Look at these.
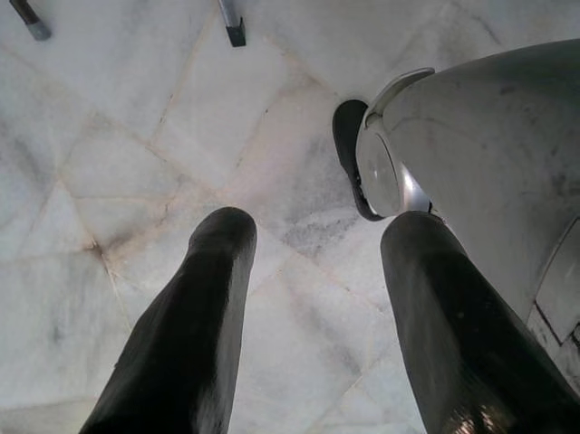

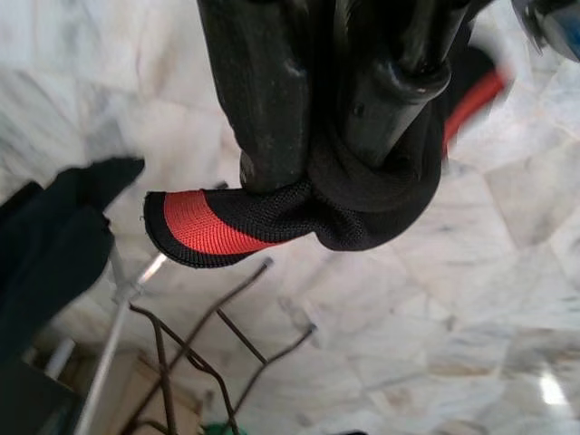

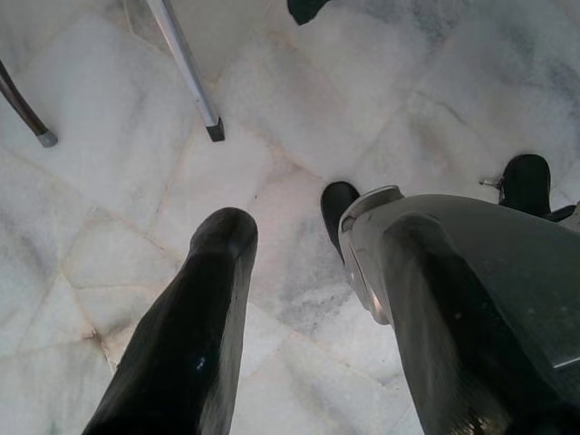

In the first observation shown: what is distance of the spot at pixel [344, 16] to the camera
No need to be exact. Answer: I'd estimate 0.52 m.
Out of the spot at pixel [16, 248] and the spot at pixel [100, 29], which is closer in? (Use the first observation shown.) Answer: The spot at pixel [100, 29], it seems.
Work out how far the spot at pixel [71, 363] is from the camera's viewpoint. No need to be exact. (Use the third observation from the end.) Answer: Depth: 0.72 m.
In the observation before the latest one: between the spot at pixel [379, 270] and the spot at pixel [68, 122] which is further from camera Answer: The spot at pixel [379, 270].
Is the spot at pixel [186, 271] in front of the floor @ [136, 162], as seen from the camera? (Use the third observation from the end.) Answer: yes
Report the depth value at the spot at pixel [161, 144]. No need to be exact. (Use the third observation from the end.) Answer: It's 0.59 m away.
